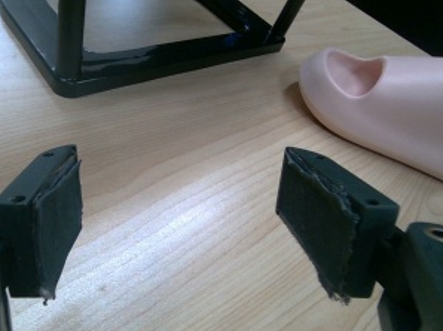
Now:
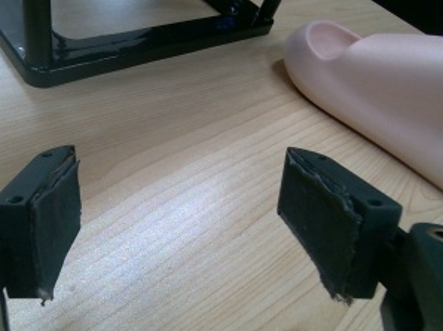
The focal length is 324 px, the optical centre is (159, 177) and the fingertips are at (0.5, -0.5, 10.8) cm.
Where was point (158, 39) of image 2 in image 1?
[176, 54]
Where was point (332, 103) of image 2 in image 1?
[342, 120]
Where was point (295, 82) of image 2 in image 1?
[305, 100]
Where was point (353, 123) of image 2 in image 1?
[363, 142]
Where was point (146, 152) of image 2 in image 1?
[168, 161]
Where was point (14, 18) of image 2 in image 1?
[43, 31]
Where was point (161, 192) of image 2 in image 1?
[183, 200]
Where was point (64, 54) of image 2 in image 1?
[91, 66]
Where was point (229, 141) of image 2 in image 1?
[246, 154]
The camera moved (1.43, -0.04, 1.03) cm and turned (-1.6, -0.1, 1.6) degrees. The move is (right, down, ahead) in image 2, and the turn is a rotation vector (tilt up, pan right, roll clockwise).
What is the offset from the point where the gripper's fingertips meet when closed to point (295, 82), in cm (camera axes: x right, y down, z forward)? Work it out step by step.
Same point in image 1: (305, 100)
Lens distortion: small, but the parallax is too slight for a reliable depth
Estimated depth ~ 27.4 cm
Right of the camera = (x - centre x) * depth / focal length = (295 - 159) * 27.4 / 324 = 11.5 cm
Down from the camera = (y - centre y) * depth / focal length = (82 - 177) * 27.4 / 324 = -8.0 cm
Offset = (right, down, depth) - fingertips = (11.5, -8.0, 27.4) - (0.5, -0.5, 10.8) = (11.0, -7.5, 16.6) cm
Is that point where the fingertips would close? no
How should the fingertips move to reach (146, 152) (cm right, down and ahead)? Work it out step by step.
Same point in image 1: (168, 161)
Lens distortion: small
Corrected for the turn = (168, 161) rotated by (1.6, 0.1, -1.6) degrees = (168, 152)
Parallax in x = 168 - 146 = 22 px
Pixels from centre = 168 - 159 = 9 px
Depth = (focal length * move right - pixels from centre * move ahead) / parallax = (324 * 1.43 - 9 * 1.03) / 22 = (463.32 - 9.27) / 22 = 454.05 / 22 = 20.6 cm
Right of the camera = (x - centre x) * depth / focal length = (146 - 159) * 20.6 / 324 = -0.8 cm
Down from the camera = (y - centre y) * depth / focal length = (152 - 177) * 20.6 / 324 = -1.6 cm
Offset = (right, down, depth) - fingertips = (-0.8, -1.6, 20.6) - (0.5, -0.5, 10.8) = (-1.3, -1.1, 9.8) cm
Is that point where the fingertips would close? no
